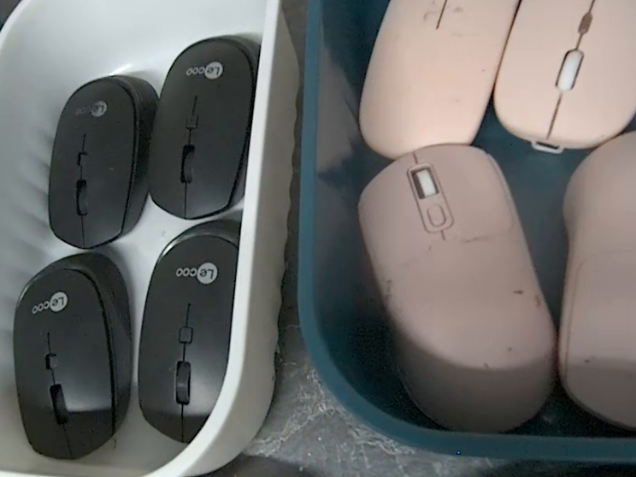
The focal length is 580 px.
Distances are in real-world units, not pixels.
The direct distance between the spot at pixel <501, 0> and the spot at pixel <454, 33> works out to 0.025 metres.
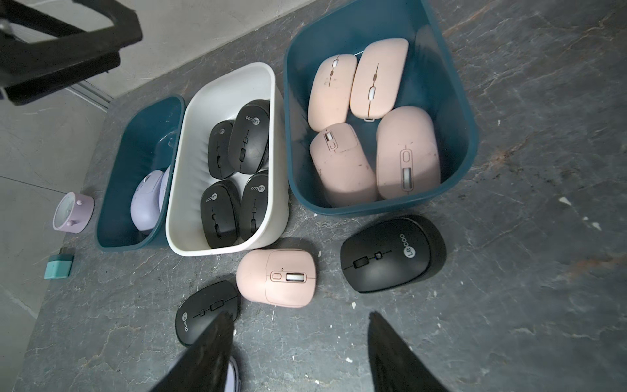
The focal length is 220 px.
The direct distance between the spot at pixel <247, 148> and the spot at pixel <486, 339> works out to 0.303 metres.
